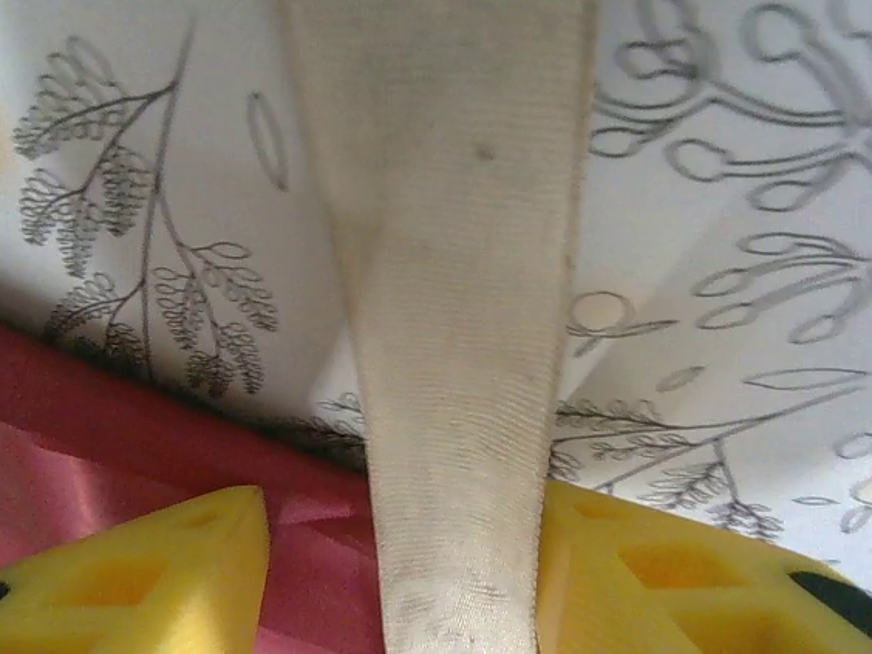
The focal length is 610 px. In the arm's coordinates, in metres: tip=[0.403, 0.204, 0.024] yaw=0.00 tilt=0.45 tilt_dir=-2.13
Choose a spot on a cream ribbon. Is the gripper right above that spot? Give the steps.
Cream ribbon: pixel (439, 27)
Where the gripper would land: (395, 512)
Gap right in the image ≈ 0.002 m
Gap up in the image ≈ 0.072 m
Image right, in the arm's axes = (cos(yaw), sin(yaw)) = (cos(0.00), sin(0.00)) = (1.000, 0.000)
Image up, in the arm's axes = (-sin(yaw), cos(yaw)) = (0.000, 1.000)
Move = gap right × image right + gap up × image up = 0.002 × (1.000, 0.000) + 0.072 × (0.000, 1.000) = (0.002, 0.072) m
Target = tip + move = (0.403, 0.204) + (0.002, 0.072) = (0.405, 0.276) m
Distance to move = √(0.002² + 0.072²) = 0.072 m
Lined up (within 0.02 m)? 0.072 ≥ 0.02, so no
